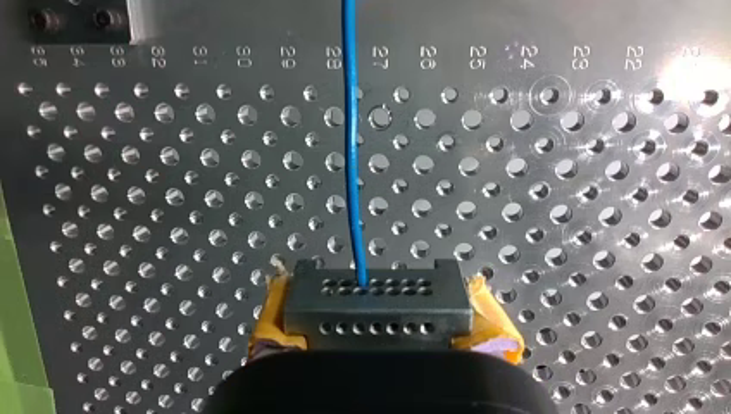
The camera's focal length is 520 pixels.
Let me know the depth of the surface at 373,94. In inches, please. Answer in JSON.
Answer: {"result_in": 8.8}
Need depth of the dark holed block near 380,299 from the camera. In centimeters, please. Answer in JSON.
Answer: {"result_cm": 11.7}
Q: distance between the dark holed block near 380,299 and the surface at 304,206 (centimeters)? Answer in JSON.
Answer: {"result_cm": 13.4}
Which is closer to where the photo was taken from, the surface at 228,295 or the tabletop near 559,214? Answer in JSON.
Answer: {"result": "tabletop near 559,214"}
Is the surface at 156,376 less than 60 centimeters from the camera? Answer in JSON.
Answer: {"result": true}
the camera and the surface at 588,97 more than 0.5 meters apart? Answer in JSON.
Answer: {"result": false}
